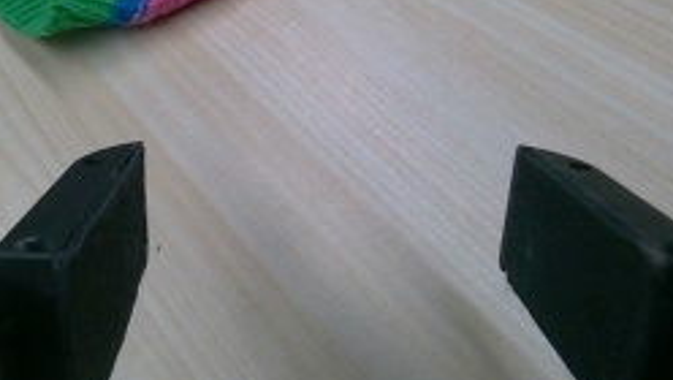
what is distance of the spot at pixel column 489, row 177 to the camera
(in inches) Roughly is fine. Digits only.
6
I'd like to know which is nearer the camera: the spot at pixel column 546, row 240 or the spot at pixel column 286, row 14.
spot at pixel column 546, row 240
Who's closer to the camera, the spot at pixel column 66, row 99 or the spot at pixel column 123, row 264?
spot at pixel column 123, row 264
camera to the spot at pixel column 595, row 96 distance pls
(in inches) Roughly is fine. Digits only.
6
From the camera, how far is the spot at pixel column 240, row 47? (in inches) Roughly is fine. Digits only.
6
